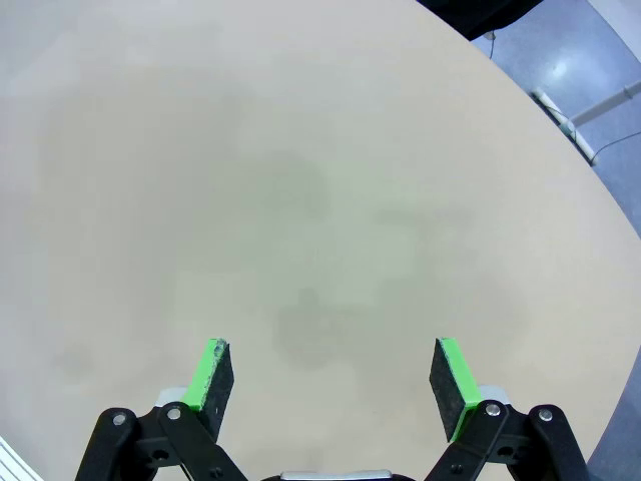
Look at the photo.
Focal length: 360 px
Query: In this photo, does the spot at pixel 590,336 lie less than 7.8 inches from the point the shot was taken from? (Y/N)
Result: N
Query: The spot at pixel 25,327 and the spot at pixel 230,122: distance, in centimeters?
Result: roughly 23.9 centimeters
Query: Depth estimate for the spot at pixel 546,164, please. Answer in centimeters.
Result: roughly 31.8 centimeters
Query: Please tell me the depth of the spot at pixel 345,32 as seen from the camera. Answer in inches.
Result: roughly 11.6 inches
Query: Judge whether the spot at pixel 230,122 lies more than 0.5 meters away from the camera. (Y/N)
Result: N
